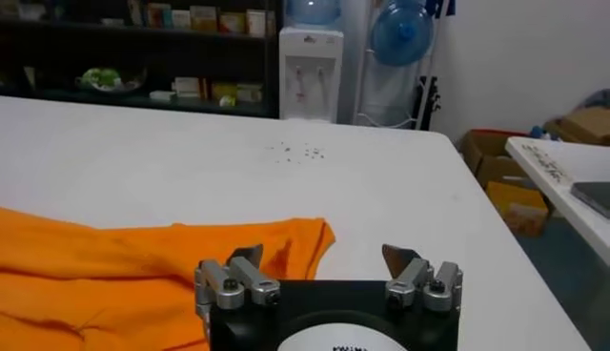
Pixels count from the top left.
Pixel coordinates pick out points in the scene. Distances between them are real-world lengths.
> Calculate the distance from the spot at (524, 261) to the spot at (294, 31).
135.2 centimeters
> Estimate the true distance between the spot at (424, 139) and the spot at (162, 230).
53.4 centimeters
> Of the two, the spot at (315, 119) and the spot at (262, 217), which is closest to the camera?
The spot at (262, 217)
> Please give distance of the spot at (315, 119) from the spot at (262, 217).
128.9 centimeters
> With the spot at (424, 139) as zero, what's the depth of the spot at (294, 31)?
76.8 centimeters
> The spot at (501, 42) or the spot at (162, 230): which one is farther away from the camera?
The spot at (501, 42)
